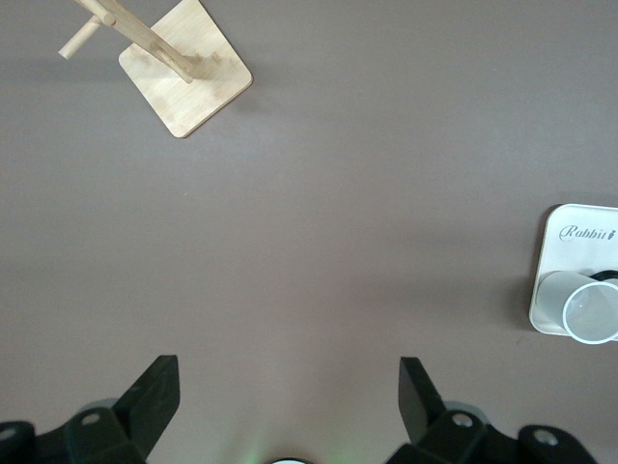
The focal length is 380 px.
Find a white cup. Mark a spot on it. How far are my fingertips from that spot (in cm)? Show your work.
Where the fingertips would meet: pixel (288, 377), depth ~ 16.4 cm
White cup: pixel (589, 306), depth ~ 61.1 cm
Forward = object depth - fingertip depth = 61.1 - 16.4 = 44.7 cm
Right of the fingertips ~ 46.7 cm
Down from the fingertips ~ 5.4 cm
Total distance = sqrt(forward**2 + right**2 + down**2) = sqrt(44.7**2 + 46.7**2 + 5.4**2) = 64.9 cm
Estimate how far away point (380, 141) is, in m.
0.605
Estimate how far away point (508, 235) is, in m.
0.617
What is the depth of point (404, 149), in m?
0.605
